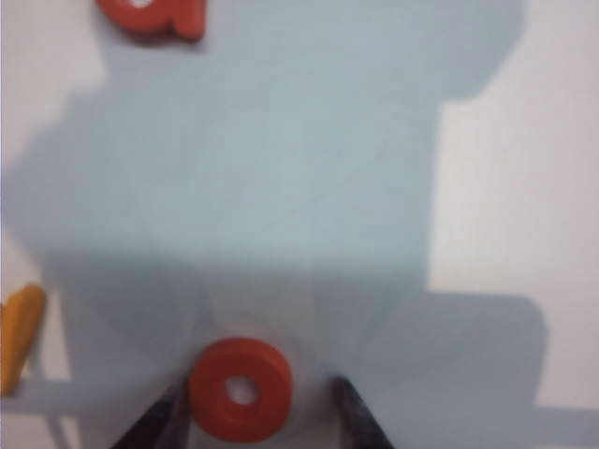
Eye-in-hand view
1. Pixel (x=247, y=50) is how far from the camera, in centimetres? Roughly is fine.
I'd estimate 8 centimetres.
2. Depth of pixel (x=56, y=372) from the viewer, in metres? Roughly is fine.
Its depth is about 0.11 metres.
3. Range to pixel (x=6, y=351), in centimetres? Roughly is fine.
Estimated at 10 centimetres.
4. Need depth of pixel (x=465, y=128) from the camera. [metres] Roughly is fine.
It's roughly 0.09 metres from the lens.
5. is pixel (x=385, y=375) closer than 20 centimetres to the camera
Yes.
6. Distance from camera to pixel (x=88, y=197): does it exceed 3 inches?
Yes.
